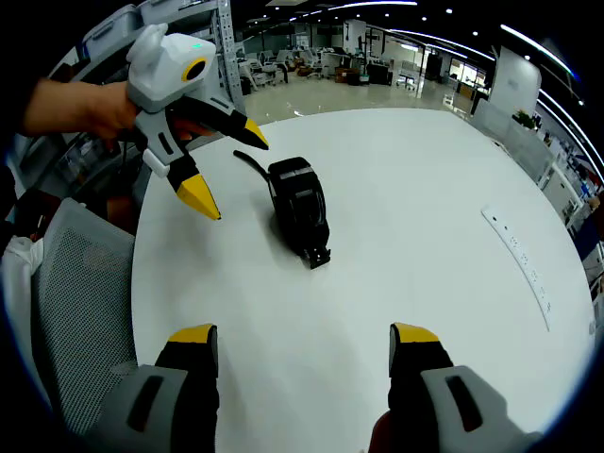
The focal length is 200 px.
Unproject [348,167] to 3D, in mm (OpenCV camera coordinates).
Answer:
(71, -110, 317)

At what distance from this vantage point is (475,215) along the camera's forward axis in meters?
0.253

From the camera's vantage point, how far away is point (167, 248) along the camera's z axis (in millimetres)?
233

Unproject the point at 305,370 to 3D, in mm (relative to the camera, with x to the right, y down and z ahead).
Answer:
(-1, 125, 151)

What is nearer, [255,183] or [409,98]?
[255,183]

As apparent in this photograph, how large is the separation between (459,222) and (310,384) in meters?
0.298

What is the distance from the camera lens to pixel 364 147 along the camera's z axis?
0.357 meters

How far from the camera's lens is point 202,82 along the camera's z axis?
14.3 cm

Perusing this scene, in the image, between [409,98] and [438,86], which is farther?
[438,86]

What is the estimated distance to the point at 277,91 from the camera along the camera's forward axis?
3180 millimetres

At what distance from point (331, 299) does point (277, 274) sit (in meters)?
0.063

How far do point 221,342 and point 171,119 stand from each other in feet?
0.736

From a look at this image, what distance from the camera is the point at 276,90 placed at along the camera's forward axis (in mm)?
3231

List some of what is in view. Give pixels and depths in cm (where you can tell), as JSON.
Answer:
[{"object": "tape measure", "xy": [300, 203], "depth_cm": 17.7}, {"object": "power strip", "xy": [524, 259]}, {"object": "grey mesh chair", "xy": [75, 283]}]

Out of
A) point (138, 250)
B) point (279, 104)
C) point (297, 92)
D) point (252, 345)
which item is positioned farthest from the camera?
point (297, 92)

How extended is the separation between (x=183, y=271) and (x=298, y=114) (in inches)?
105.32

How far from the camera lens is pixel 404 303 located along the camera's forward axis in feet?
0.603

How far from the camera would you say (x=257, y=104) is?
8.925ft
